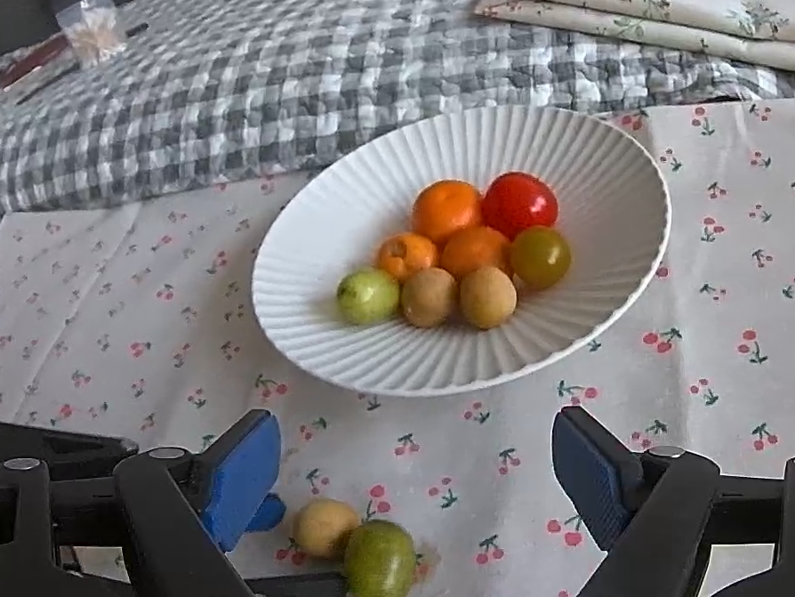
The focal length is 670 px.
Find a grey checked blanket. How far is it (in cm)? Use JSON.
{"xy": [284, 64], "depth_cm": 50.8}
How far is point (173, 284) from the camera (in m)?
0.435
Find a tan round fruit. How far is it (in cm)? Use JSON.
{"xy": [325, 527], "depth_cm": 25.1}
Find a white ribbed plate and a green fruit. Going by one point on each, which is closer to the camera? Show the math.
White ribbed plate: at (630, 180), depth ≈ 32.9 cm
Green fruit: at (380, 559), depth ≈ 23.1 cm
Comparison: 23.1 < 32.9
Answer: green fruit
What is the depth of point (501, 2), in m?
0.455
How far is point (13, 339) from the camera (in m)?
0.448
